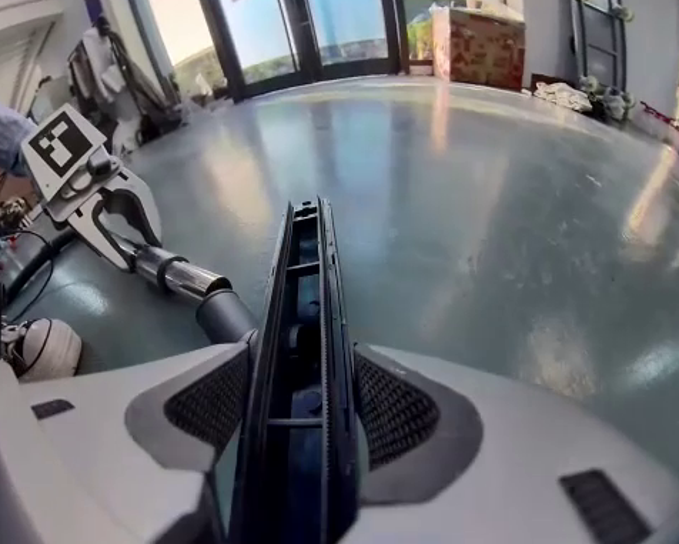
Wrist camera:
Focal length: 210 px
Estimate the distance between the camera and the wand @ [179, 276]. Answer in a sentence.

I'd say 0.170m.

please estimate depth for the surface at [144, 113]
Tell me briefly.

Approximately 1.267m.

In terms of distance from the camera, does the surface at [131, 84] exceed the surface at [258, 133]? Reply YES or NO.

YES.

